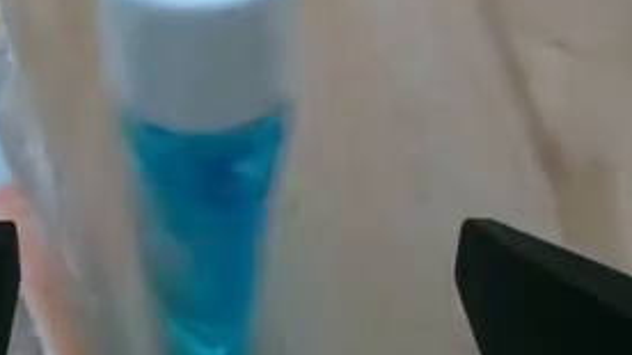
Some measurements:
1. Taking depth into account, what's the distance between pixel <40, 278> and pixel <166, 129>, in meters? Format: JSON
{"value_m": 0.074}
2. Compute the depth of pixel <493, 182> in camera coordinates. (Unit: meters) Format: JSON
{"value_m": 0.166}
3. In the actual world, pixel <493, 182> is how far from pixel <104, 243>, in meters? Format: JSON
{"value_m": 0.082}
4. how far away is pixel <166, 129> from the camera in this shot
(Unit: meters) Format: JSON
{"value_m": 0.079}
5. Depth order question: does pixel <40, 278> come after pixel <493, 179> going away from the camera? Format: JSON
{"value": false}
6. Range to pixel <603, 74>, in meters? Format: JSON
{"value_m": 0.186}
7. How far from the camera would you say pixel <362, 188> is, in meters? Format: JSON
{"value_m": 0.163}
8. Find the distance between pixel <104, 243> and the camera. (Unit: meters) Format: JSON
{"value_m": 0.148}
